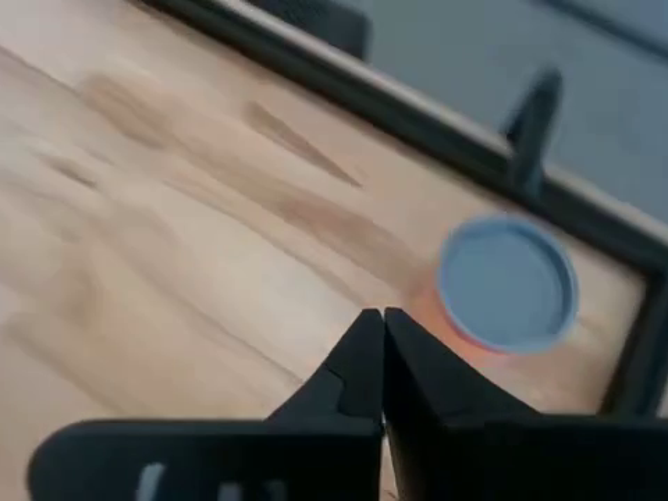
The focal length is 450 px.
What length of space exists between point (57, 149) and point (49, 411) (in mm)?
180

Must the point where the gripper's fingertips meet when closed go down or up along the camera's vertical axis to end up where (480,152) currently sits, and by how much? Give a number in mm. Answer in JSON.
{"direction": "up", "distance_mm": 87}

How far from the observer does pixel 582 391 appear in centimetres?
26.2

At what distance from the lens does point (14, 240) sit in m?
0.291

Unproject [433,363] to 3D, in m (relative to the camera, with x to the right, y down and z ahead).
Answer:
(0.016, 0.019, 0.074)

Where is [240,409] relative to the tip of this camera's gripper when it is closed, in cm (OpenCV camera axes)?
(-6.4, 7.2, 14.6)

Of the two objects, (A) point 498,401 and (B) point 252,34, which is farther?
(B) point 252,34

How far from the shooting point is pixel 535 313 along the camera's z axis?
199mm

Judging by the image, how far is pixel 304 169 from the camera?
0.316 m

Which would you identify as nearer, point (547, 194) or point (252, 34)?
point (547, 194)

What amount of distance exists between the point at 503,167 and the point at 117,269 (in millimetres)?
262

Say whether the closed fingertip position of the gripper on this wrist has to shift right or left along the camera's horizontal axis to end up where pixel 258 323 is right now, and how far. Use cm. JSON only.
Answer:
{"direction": "left", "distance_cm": 5.6}

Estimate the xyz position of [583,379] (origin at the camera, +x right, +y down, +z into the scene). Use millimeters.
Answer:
(148, 76, 265)

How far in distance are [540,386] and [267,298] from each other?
0.170 meters

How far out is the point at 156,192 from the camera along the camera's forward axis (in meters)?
0.307

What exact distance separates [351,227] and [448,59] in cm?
19.0

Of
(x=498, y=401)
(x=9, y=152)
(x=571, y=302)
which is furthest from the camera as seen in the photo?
(x=9, y=152)

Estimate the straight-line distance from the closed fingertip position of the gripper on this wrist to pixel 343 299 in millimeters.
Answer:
172

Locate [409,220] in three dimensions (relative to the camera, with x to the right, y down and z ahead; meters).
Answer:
(0.051, -0.020, 0.302)

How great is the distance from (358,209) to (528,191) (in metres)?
0.109

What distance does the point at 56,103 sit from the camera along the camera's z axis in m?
0.335

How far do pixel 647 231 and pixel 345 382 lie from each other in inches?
11.87

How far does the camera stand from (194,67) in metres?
0.351

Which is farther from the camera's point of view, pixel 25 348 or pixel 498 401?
pixel 25 348

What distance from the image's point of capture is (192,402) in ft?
0.837

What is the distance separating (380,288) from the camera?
0.931 ft

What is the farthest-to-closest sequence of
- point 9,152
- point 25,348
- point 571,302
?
point 9,152 → point 25,348 → point 571,302
